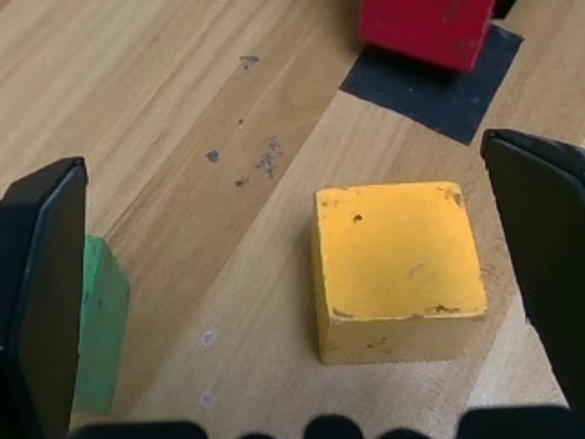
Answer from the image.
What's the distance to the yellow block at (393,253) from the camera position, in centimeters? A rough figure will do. 19 centimeters.
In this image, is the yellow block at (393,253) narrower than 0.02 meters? No.
